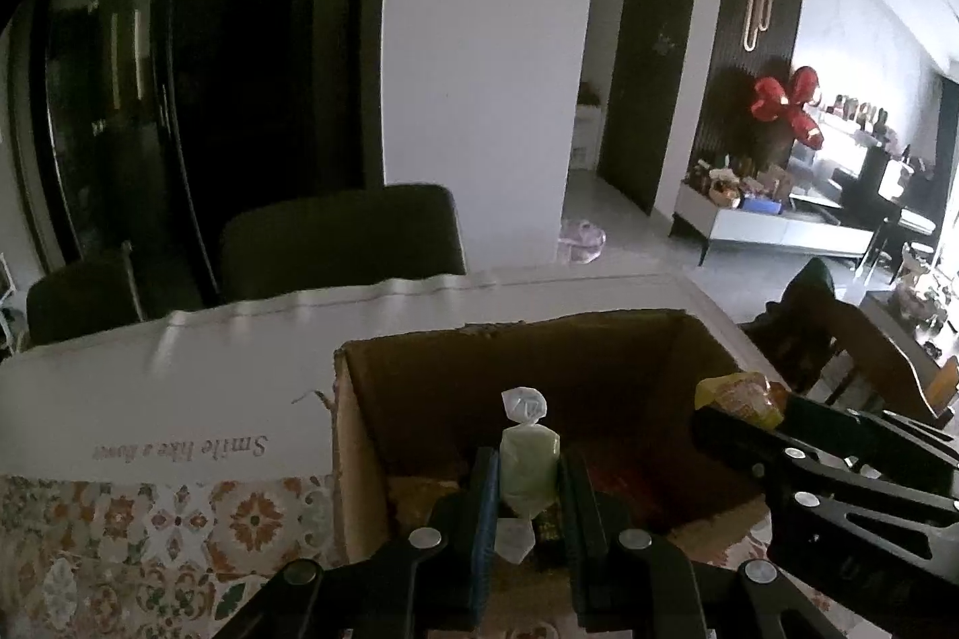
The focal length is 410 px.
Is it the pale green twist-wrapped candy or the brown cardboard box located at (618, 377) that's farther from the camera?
the brown cardboard box
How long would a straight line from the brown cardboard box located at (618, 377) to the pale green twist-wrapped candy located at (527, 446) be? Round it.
0.19 m
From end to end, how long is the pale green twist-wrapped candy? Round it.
0.04 m
